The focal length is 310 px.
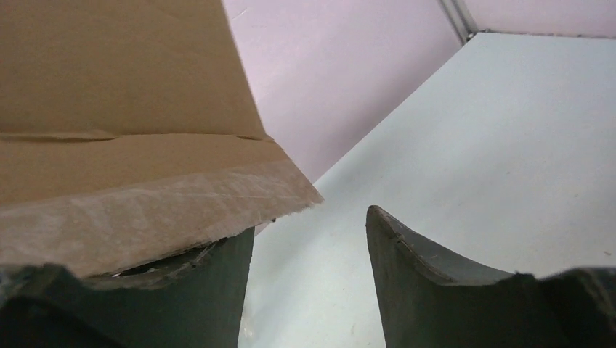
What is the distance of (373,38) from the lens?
652 millimetres

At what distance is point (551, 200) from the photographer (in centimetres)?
33.1

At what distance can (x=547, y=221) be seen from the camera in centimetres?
32.1

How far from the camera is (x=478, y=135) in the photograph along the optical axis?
18.02 inches

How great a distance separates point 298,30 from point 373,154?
11.16 inches

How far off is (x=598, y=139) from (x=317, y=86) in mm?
471

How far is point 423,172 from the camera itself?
19.13 inches

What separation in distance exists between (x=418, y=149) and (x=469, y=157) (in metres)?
0.098

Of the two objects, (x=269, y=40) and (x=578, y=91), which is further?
(x=269, y=40)

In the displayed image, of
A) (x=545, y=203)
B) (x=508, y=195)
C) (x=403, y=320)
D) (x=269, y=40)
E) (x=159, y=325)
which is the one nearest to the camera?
(x=159, y=325)

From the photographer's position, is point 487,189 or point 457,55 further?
point 457,55

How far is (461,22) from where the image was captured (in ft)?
2.160

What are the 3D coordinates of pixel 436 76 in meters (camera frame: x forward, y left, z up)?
(0.628, -0.255, 0.198)

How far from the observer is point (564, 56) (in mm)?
443

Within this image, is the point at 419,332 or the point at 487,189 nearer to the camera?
the point at 419,332

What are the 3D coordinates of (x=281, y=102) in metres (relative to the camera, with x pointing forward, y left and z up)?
(0.665, 0.062, 0.153)

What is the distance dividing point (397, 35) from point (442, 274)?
27.14 inches

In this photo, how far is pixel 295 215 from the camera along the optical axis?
652 mm

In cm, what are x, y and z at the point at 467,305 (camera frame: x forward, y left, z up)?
(5.4, -2.7, -2.3)

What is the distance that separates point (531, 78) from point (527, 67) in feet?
0.099

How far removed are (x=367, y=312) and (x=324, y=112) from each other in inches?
17.26

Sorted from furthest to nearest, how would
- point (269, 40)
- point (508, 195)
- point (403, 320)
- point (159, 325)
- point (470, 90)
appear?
1. point (269, 40)
2. point (470, 90)
3. point (508, 195)
4. point (403, 320)
5. point (159, 325)

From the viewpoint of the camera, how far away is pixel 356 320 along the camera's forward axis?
40.0 centimetres
